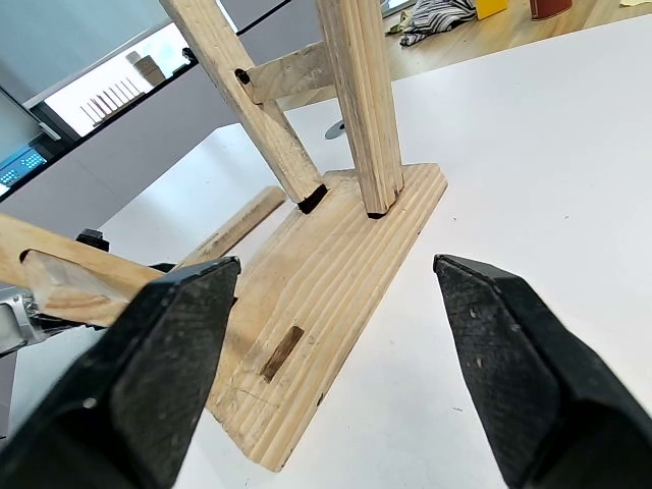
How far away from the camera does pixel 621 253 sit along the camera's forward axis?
0.531ft

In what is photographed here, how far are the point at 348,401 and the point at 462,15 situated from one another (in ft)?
2.36

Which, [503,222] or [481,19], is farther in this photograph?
[481,19]

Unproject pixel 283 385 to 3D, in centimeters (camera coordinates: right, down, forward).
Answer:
(-3.0, 8.0, 18.8)

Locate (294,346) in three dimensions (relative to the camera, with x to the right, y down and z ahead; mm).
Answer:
(-25, 61, 203)

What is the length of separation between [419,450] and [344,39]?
8.60 inches

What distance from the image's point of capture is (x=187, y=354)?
70 millimetres

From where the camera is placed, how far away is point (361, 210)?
272mm

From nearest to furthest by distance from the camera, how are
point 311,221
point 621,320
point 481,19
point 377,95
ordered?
point 621,320 < point 377,95 < point 311,221 < point 481,19

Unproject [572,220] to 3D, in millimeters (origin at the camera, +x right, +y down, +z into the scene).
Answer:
(145, -20, 187)

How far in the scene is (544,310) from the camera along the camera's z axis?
6.3cm

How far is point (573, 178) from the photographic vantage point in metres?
0.21

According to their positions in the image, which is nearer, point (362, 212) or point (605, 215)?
point (605, 215)

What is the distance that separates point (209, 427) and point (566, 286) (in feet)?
0.78

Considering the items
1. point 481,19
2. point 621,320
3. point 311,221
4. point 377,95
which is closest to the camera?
point 621,320

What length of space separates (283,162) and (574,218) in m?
0.22

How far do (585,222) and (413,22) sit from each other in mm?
664

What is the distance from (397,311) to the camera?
0.20m

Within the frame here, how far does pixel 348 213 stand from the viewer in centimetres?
27.8

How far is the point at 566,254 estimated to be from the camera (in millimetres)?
176

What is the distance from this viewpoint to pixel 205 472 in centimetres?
19.2

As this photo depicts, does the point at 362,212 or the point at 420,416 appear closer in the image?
the point at 420,416

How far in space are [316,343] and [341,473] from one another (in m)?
0.07
